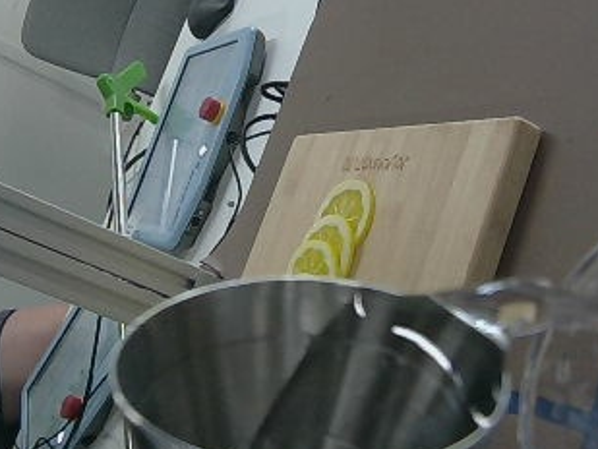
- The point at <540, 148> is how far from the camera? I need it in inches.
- ~18.9 inches
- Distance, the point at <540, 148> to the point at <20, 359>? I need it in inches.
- ~45.8 inches
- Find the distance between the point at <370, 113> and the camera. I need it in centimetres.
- ~63.4 centimetres
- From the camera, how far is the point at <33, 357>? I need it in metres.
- ~1.447 metres
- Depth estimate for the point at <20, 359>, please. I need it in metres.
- ~1.454 metres
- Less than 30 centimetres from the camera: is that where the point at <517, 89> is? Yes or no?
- No
